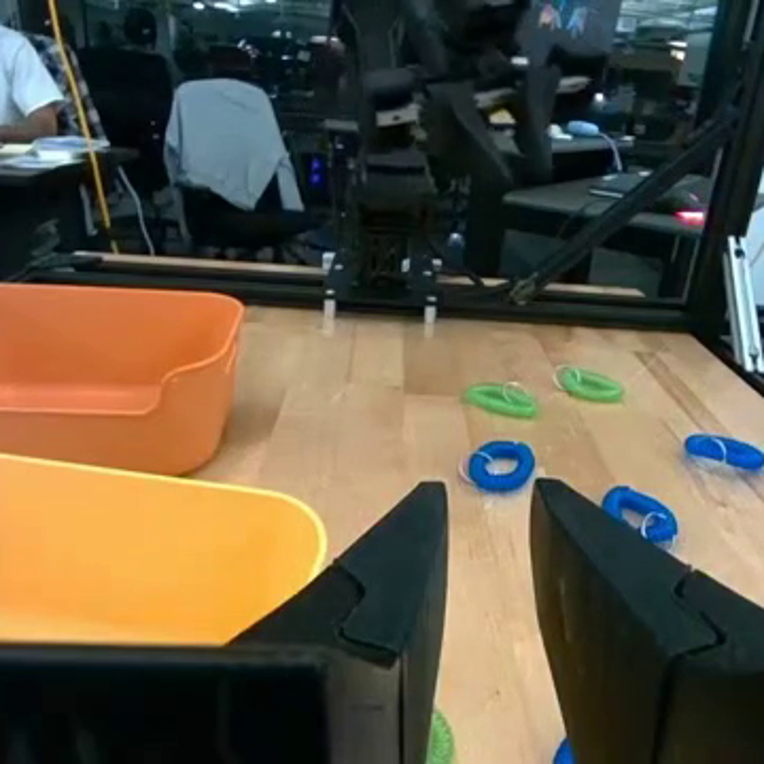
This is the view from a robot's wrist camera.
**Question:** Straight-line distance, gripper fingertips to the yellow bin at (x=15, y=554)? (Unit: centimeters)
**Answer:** 25.6

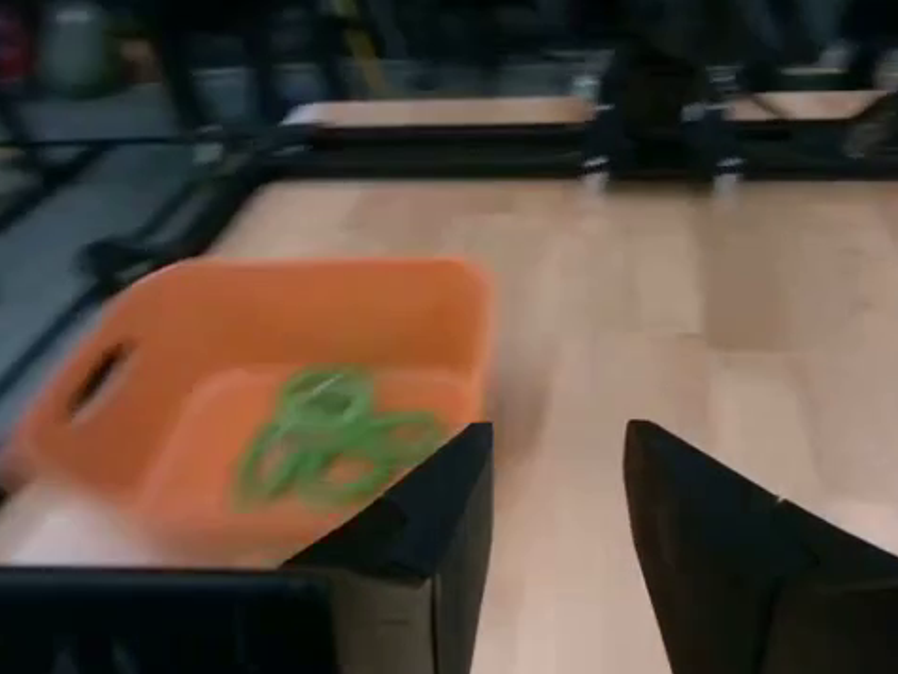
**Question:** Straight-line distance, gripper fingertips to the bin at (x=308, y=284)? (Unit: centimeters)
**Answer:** 26.4

